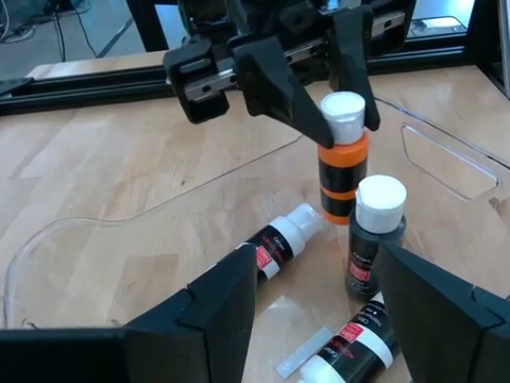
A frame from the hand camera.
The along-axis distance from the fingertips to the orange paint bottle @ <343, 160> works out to 9.0cm.
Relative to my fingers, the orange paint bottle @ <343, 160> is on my right.
